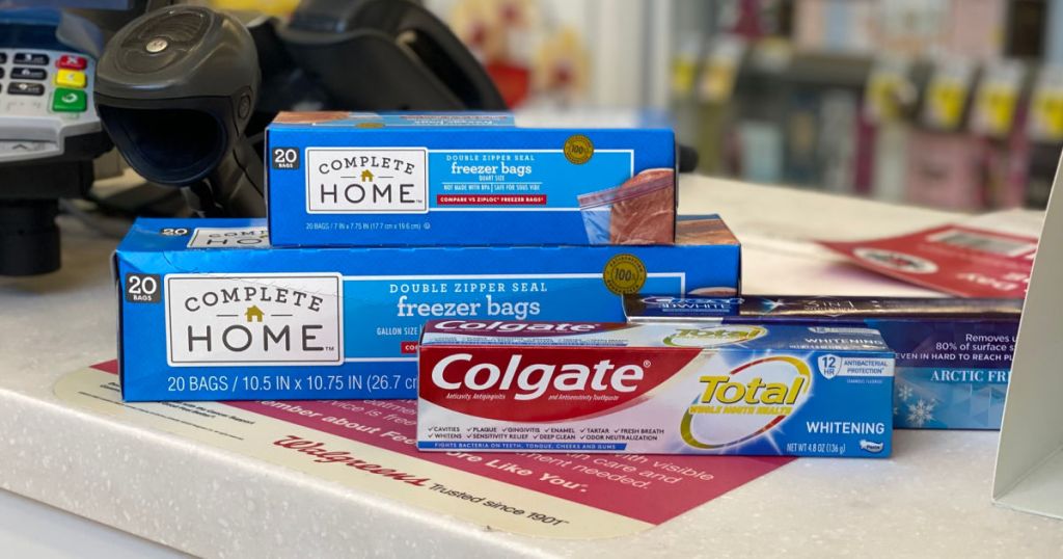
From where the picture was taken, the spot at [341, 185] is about 927 mm away.
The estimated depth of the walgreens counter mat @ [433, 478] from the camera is 855 mm.
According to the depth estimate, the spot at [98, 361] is 999 mm from the camera.
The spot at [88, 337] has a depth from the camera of 1040 mm.
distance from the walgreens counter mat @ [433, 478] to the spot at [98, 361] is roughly 227 mm
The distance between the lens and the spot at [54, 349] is 1015 mm.
